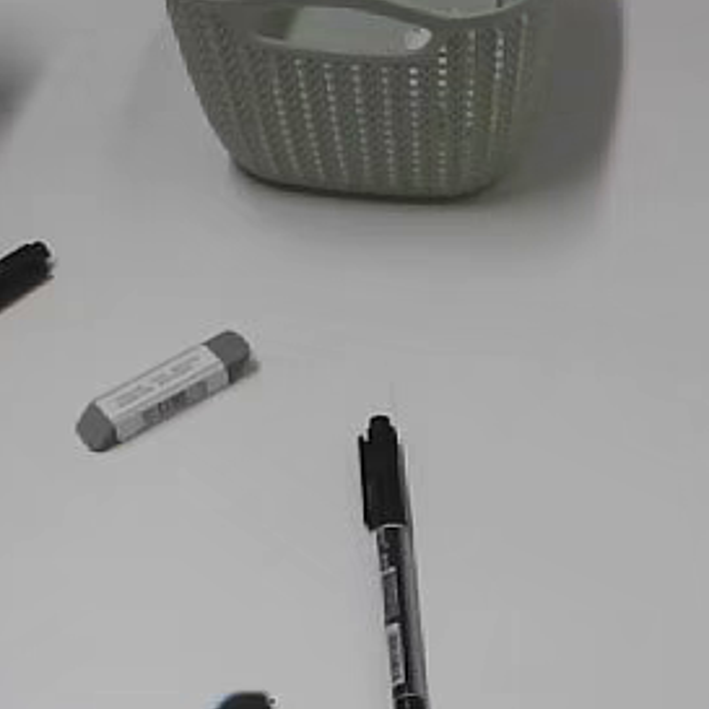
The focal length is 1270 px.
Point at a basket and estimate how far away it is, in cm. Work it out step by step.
Location: (341, 81)
Edge pixels: (190, 71), (546, 71)
Size in pixels = 546 - 190 = 356 px
Actual size ~ 13.6 cm
Distance from the camera = focal length * actual size / size in pixels = 1270 * 13.6 / 356 = 48.5 cm
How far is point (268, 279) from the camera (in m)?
0.49
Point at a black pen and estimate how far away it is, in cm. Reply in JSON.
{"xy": [383, 453], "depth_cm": 43.1}
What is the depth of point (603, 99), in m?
0.57
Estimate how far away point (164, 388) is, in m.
0.44
